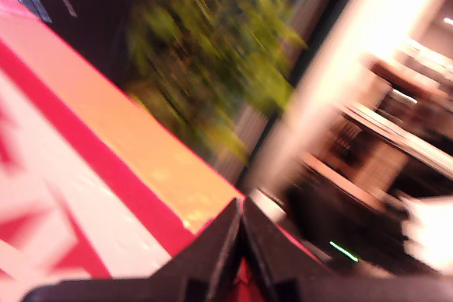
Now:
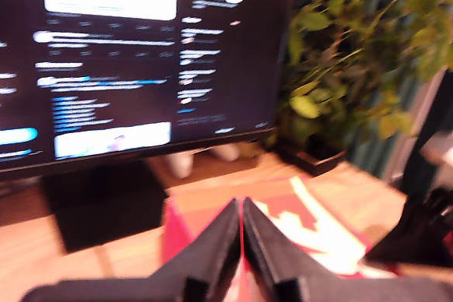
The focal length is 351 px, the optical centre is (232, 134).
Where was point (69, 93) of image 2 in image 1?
out of view
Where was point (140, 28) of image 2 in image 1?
out of view
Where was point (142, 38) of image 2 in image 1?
out of view
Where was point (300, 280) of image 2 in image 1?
on the gripper
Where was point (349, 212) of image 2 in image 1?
hidden
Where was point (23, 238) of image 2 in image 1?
out of view
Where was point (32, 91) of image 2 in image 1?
out of view
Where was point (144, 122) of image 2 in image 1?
out of view
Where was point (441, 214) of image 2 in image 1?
hidden
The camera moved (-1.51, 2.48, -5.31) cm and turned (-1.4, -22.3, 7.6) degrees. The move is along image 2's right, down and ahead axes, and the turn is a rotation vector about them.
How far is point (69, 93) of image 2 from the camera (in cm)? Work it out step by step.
Match in image 1: out of view, so can't triangulate
Depth ≈ 41.9 cm
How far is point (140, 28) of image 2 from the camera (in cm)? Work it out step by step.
Match in image 1: out of view, so can't triangulate
Depth ≈ 43.8 cm
